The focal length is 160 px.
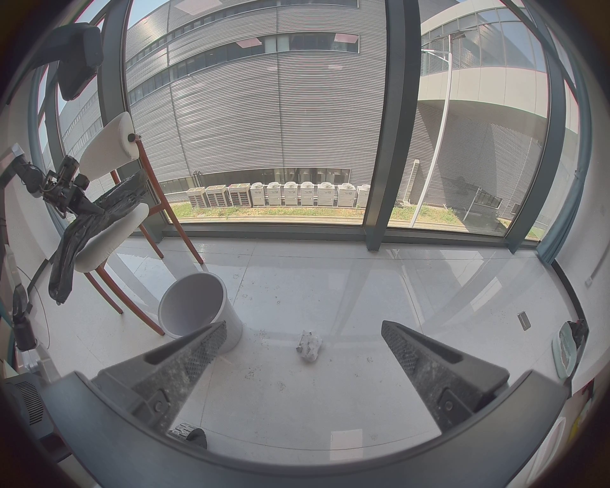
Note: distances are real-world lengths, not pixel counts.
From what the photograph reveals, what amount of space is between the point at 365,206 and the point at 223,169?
82.8 cm

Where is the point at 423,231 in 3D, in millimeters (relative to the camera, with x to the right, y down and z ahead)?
(791, -89, 954)

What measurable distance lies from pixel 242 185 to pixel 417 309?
3.566 ft

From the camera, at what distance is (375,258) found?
865 mm

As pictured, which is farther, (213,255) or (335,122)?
(213,255)

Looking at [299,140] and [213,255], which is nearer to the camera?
[299,140]

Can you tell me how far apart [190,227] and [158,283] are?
447 mm

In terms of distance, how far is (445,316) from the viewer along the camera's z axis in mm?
573

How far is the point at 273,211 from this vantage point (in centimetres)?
97.2

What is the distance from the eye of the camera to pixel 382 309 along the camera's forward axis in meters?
0.639

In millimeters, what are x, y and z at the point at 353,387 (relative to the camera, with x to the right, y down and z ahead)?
(163, 466, 425)

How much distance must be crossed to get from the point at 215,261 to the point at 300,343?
62.9 centimetres

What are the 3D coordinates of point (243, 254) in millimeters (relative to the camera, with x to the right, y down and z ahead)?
(-337, 53, 895)

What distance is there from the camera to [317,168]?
31.25 inches

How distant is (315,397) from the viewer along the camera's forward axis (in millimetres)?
408

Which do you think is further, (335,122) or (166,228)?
(166,228)

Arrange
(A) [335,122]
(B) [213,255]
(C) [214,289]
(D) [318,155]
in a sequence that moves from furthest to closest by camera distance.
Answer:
1. (B) [213,255]
2. (D) [318,155]
3. (A) [335,122]
4. (C) [214,289]

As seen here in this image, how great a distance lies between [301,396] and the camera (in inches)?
16.18

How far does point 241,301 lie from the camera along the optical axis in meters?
0.677

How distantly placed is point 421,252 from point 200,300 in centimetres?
117.6

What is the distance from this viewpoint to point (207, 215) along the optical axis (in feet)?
3.317

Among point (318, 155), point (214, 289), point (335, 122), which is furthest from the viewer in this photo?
point (318, 155)

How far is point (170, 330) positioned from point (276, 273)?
1.686 ft
